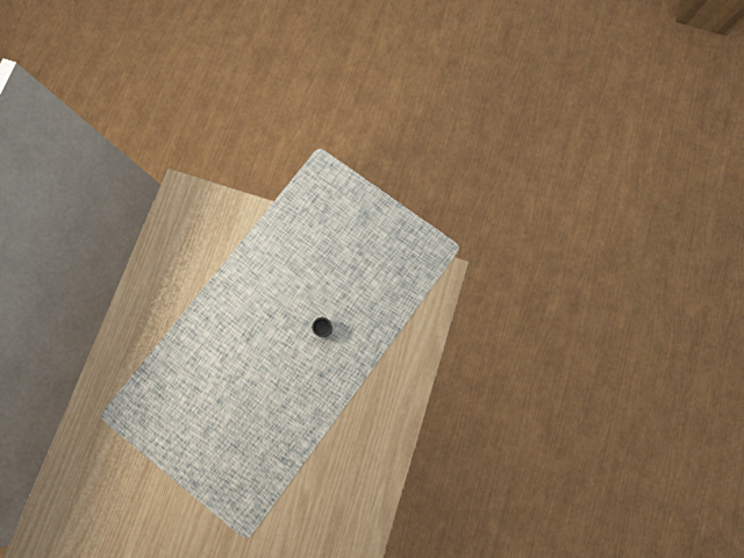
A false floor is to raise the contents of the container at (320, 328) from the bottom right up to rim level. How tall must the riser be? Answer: 0.7in.
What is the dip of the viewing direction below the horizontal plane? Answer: 80°.
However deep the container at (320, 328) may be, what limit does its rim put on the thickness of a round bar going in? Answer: 1.2in.
